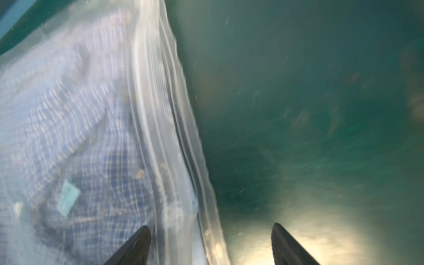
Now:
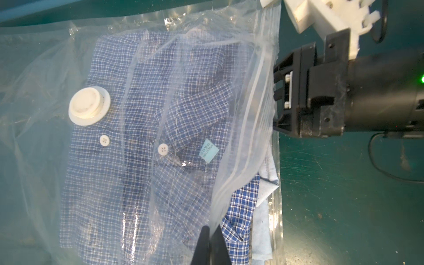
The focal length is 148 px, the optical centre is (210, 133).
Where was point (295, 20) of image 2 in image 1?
out of view
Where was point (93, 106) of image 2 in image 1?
out of view
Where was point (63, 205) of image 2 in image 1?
out of view
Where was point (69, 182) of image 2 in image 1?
out of view
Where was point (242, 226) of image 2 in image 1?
out of view
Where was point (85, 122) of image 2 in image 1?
out of view
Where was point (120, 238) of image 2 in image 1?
out of view
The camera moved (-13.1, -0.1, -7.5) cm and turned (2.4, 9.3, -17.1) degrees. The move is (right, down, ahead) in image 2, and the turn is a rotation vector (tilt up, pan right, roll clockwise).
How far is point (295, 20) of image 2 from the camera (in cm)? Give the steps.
Same point in image 1: out of view, so can't triangulate
Depth ~ 13.4 cm
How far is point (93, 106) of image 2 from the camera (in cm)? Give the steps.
Same point in image 1: out of view, so can't triangulate
Depth ~ 21.5 cm
